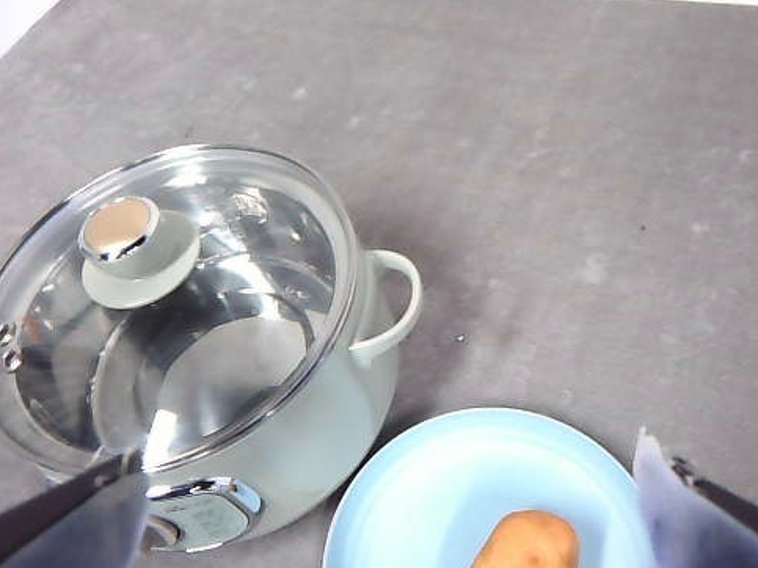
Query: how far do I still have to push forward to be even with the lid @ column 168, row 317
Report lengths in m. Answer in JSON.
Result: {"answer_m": 0.380}
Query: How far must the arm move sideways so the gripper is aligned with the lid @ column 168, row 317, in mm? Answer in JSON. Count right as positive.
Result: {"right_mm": -170}
